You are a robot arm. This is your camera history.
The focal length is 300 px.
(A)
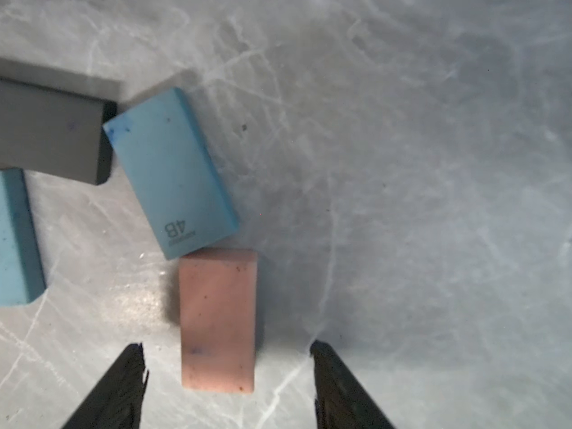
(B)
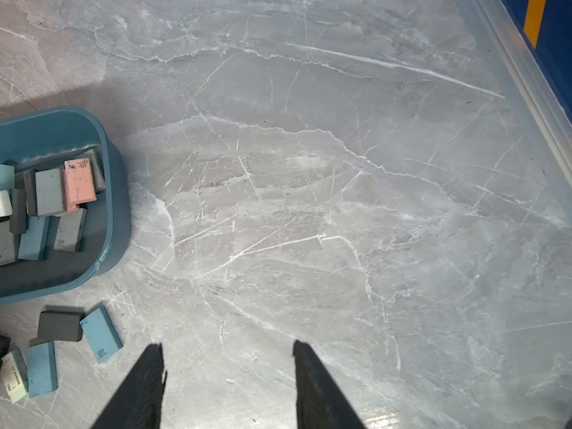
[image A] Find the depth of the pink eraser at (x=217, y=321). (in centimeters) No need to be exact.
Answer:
Roughly 10 centimetres from the viewpoint.
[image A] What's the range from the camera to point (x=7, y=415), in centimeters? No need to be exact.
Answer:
Roughly 11 centimetres from the viewpoint.
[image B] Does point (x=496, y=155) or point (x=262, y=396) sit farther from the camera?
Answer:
Point (x=496, y=155) is the more distant one.
